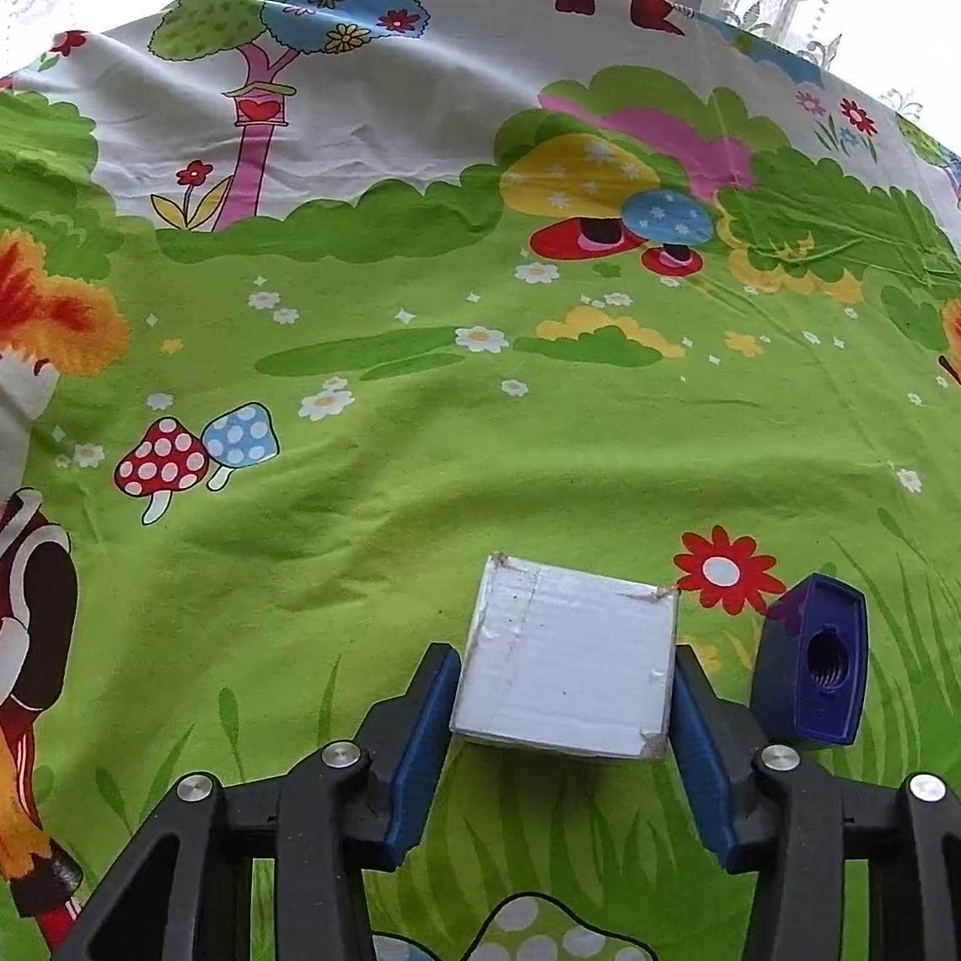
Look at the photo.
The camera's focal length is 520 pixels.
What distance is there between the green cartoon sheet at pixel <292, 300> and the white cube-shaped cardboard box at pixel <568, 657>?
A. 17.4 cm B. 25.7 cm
A
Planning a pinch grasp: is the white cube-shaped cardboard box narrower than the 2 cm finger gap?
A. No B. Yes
A
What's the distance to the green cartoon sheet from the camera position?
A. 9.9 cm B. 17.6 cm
B
